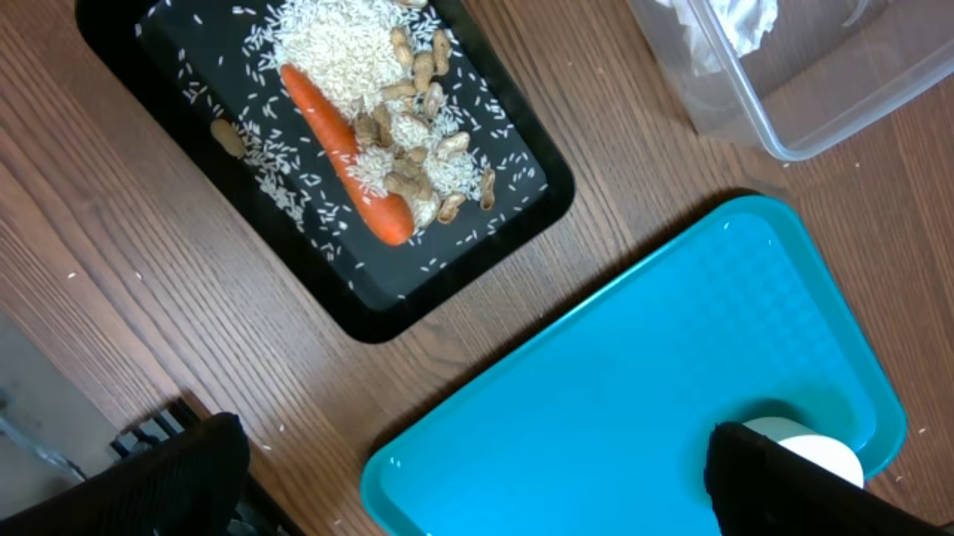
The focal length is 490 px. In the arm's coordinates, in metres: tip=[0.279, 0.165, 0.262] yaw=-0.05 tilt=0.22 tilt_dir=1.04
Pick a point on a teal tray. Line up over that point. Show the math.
Teal tray: pixel (717, 340)
Spot straight below the gripper: (440, 222)
Error right in the picture ≈ 0.227 m
Error up in the picture ≈ -0.100 m
Picture right, in the arm's axes = (cos(yaw), sin(yaw)) = (cos(-0.05), sin(-0.05)) = (0.999, -0.050)
Picture up, in the arm's axes = (-sin(yaw), cos(yaw)) = (0.050, 0.999)
Move = error right × picture right + error up × picture up = 0.227 × (0.999, -0.050) + (-0.100) × (0.050, 0.999) = (0.222, -0.111) m
New position = tip + move = (0.279, 0.165) + (0.222, -0.111) = (0.501, 0.054) m
Distance to move = √(0.222² + (-0.111)²) = 0.248 m
Lined up before the move (within 0.02 m)? 0.248 ≥ 0.02, so no
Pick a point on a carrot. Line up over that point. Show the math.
Carrot: pixel (385, 213)
Spot straight below the gripper: (440, 222)
Error right in the picture ≈ -0.038 m
Error up in the picture ≈ 0.009 m
Picture right, in the arm's axes = (cos(yaw), sin(yaw)) = (cos(-0.05), sin(-0.05)) = (0.999, -0.050)
Picture up, in the arm's axes = (-sin(yaw), cos(yaw)) = (0.050, 0.999)
Move = error right × picture right + error up × picture up = -0.038 × (0.999, -0.050) + 0.009 × (0.050, 0.999) = (-0.038, 0.011) m
New position = tip + move = (0.279, 0.165) + (-0.038, 0.011) = (0.241, 0.176) m
Distance to move = √((-0.038)² + 0.011²) = 0.040 m
Lined up before the move (within 0.02 m)? 0.040 ≥ 0.02, so no
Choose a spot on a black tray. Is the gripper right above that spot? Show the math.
Black tray: pixel (376, 311)
Spot straight below the gripper: (440, 222)
Error right in the picture ≈ -0.050 m
Error up in the picture ≈ -0.070 m
Picture right, in the arm's axes = (cos(yaw), sin(yaw)) = (cos(-0.05), sin(-0.05)) = (0.999, -0.050)
Picture up, in the arm's axes = (-sin(yaw), cos(yaw)) = (0.050, 0.999)
Move = error right × picture right + error up × picture up = -0.050 × (0.999, -0.050) + (-0.070) × (0.050, 0.999) = (-0.053, -0.067) m
New position = tip + move = (0.279, 0.165) + (-0.053, -0.067) = (0.226, 0.098) m
Distance to move = √((-0.053)² + (-0.067)²) = 0.085 m
Lined up (within 0.02 m)? 0.085 ≥ 0.02, so no
